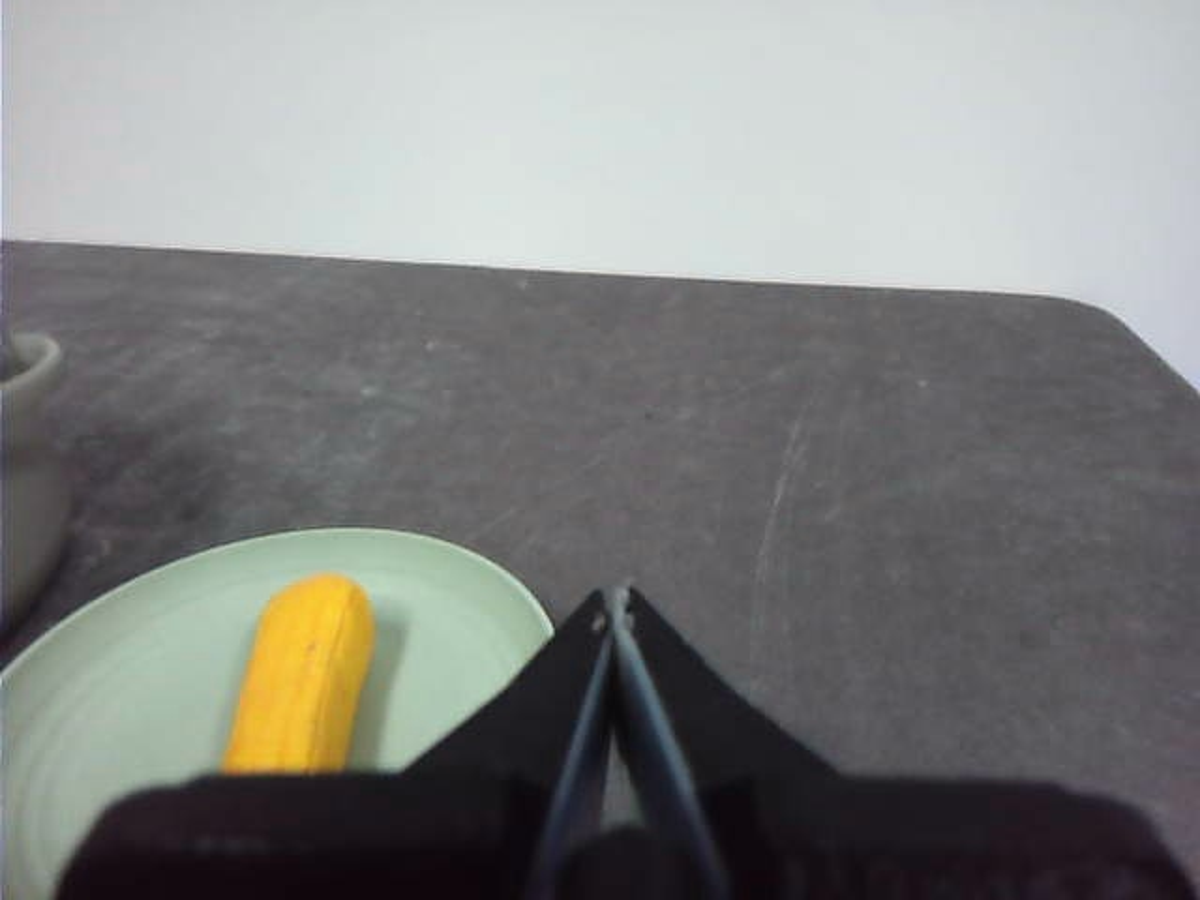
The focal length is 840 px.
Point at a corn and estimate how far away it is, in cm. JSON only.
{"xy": [302, 672], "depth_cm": 28.5}
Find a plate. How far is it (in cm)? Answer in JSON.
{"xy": [132, 657], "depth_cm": 33.4}
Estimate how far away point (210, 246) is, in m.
0.83
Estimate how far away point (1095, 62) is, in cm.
66.3
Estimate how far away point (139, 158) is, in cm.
79.6
